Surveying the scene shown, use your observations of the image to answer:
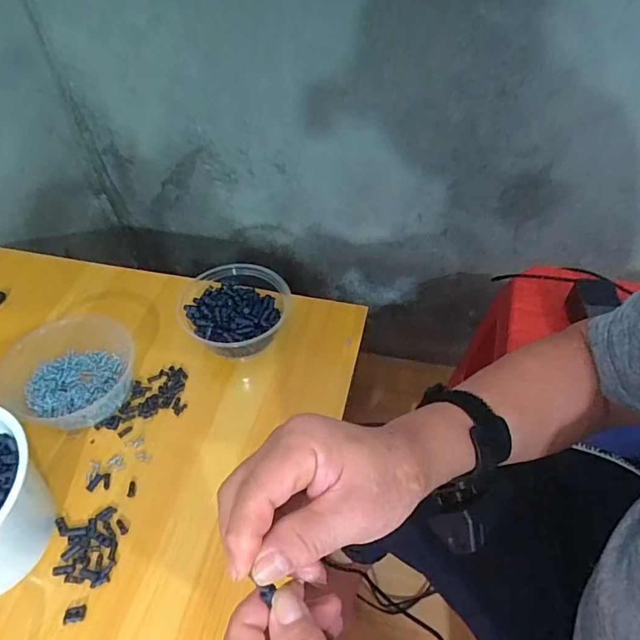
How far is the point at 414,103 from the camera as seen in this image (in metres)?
0.665

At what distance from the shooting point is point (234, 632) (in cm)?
21.2

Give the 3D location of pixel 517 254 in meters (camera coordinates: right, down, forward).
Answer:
(0.389, -0.128, 0.921)

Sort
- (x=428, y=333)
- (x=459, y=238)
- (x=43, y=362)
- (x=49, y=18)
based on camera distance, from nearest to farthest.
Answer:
1. (x=43, y=362)
2. (x=49, y=18)
3. (x=459, y=238)
4. (x=428, y=333)

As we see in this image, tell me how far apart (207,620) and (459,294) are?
80.6 cm

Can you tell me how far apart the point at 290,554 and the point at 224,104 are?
2.308 feet

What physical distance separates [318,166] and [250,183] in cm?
13.8

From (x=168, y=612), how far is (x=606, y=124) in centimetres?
87.9

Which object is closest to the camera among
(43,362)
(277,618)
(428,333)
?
(277,618)

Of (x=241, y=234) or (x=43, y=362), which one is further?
(x=241, y=234)

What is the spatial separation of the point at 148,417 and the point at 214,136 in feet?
1.665

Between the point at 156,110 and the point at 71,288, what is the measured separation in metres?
0.340

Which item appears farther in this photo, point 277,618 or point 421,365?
point 421,365

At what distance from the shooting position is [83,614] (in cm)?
39.7

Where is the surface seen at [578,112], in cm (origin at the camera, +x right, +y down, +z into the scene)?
(39.0, -31.2, 71.4)

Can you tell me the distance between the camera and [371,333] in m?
1.125

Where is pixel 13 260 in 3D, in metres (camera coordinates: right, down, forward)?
(-0.438, -0.084, 0.679)

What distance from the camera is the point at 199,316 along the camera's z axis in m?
0.553

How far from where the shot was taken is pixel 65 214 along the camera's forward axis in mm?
857

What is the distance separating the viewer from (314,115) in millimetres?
729

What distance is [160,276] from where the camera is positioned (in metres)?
0.661

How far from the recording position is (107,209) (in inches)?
37.89

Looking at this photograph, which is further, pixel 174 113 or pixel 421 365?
pixel 421 365
